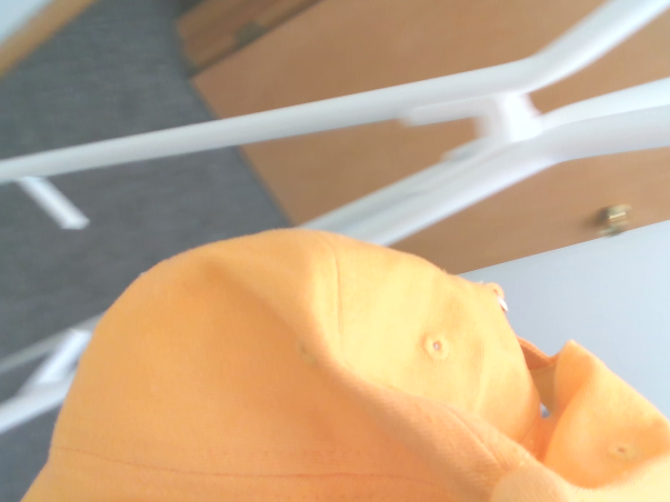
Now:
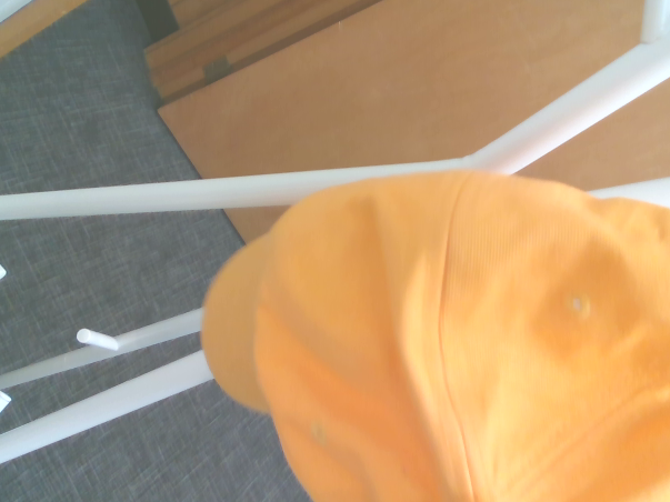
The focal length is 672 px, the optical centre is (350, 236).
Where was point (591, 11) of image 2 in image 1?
out of view
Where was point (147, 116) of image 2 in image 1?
[181, 86]
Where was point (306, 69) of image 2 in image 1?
[335, 26]
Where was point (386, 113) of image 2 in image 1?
[418, 64]
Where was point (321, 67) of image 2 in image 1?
[350, 22]
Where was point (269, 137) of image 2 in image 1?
[302, 98]
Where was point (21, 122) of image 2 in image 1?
[64, 100]
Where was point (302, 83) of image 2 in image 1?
[332, 41]
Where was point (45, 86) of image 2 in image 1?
[83, 63]
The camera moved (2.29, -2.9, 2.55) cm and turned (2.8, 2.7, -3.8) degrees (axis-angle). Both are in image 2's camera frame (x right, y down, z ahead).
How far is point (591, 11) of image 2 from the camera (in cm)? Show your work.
In image 1: out of view, so can't triangulate
Depth ≈ 133.8 cm
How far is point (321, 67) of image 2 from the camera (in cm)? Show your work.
In image 1: (350, 22)
Lens distortion: small
With the camera's turn undone = (350, 22) rotated by (-2.8, -2.7, 3.8) degrees = (331, 57)
Disparity in x = 331 - 321 = 10 px
Pixels from centre = 331 - 350 = -19 px
Depth = (focal length * move right - pixels from centre * move ahead) / disparity = (672 * 2.29 - (-19) * 2.55) / 10 = (1538.88 - (-48.45)) / 10 = 1587.33 / 10 = 158.7 cm
